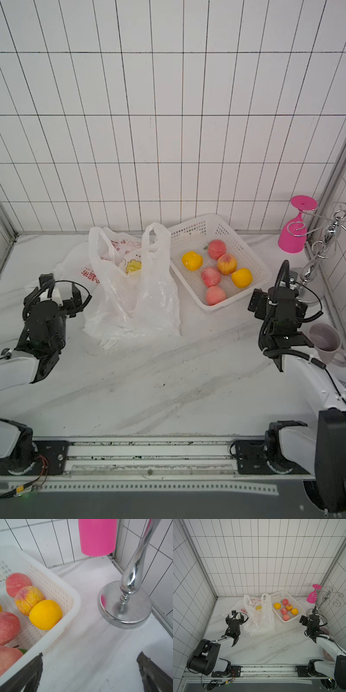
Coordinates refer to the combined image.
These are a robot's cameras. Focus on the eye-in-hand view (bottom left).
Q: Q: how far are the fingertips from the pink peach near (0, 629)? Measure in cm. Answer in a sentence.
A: Measured at the fingertips, my distance to the pink peach near (0, 629) is 22.0 cm.
